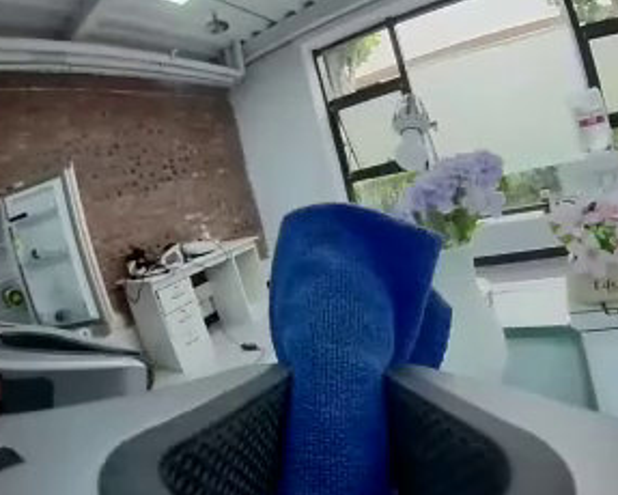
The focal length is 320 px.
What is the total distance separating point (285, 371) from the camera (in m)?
0.096

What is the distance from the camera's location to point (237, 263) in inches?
125.54

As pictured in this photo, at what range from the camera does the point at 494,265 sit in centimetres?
280.6

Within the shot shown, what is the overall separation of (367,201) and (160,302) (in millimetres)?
2342

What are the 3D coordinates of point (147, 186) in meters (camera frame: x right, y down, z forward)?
(-1.550, -0.563, 2.954)

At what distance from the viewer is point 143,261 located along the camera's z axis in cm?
260.1

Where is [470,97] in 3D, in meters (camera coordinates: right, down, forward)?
(1.555, -1.448, 2.726)

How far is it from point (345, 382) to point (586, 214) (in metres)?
0.556

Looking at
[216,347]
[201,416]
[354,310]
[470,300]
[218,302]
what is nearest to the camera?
[201,416]

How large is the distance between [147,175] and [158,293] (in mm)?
1278

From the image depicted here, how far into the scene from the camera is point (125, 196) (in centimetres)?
277.3

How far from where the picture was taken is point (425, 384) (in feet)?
0.281

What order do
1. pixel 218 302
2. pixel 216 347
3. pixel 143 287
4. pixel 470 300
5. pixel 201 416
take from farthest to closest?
pixel 218 302, pixel 216 347, pixel 143 287, pixel 470 300, pixel 201 416

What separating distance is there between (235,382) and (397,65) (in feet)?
11.703

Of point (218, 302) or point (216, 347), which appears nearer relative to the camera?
point (216, 347)

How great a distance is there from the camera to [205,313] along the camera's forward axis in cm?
326.2

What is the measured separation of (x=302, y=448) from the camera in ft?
0.291

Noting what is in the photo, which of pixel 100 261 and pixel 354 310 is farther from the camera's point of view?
pixel 100 261

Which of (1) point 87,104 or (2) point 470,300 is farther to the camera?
(1) point 87,104

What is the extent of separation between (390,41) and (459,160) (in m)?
3.367

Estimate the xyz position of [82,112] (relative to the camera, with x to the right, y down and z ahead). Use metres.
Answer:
(-2.005, -1.126, 2.448)

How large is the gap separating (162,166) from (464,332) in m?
3.317

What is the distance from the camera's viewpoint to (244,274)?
3.234 m
